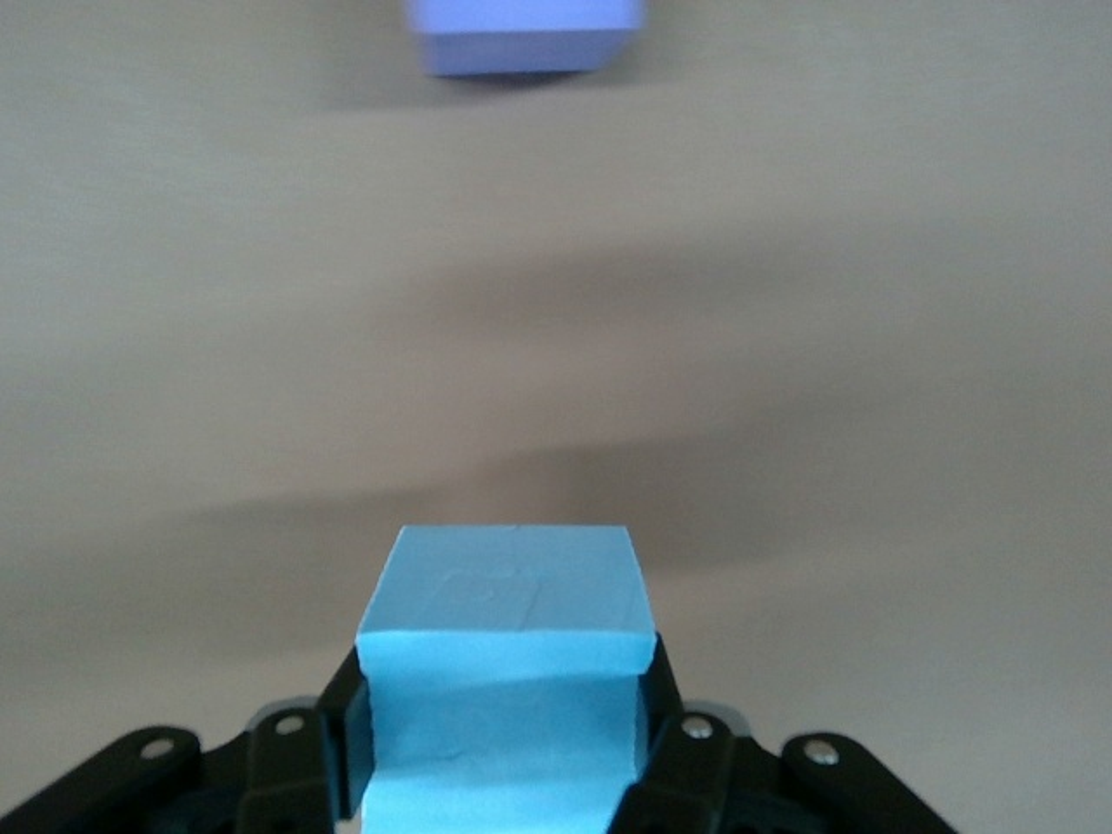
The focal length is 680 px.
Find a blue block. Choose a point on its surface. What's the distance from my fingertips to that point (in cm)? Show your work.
Where the fingertips would meet: pixel (516, 664), depth ≈ 16.4 cm
Blue block: pixel (469, 35), depth ≈ 18.3 cm
Forward = object depth - fingertip depth = 18.3 - 16.4 = 1.9 cm
Right of the fingertips ≈ -1.4 cm
Down from the fingertips ≈ -16.5 cm
Distance = √(forward² + right² + down²) = √(1.9² + (-1.4)² + (-16.5)²) = 16.7 cm
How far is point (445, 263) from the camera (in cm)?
25.2
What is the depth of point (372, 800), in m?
0.137
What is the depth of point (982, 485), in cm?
32.2
